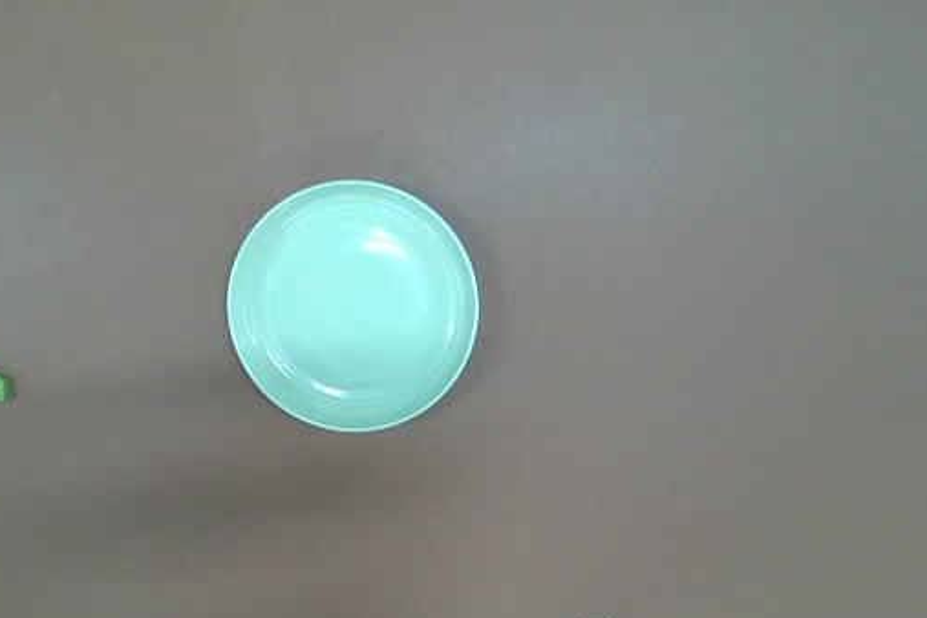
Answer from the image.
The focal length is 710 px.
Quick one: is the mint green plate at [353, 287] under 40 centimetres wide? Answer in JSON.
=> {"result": true}
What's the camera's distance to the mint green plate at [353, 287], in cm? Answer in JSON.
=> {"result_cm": 57.5}
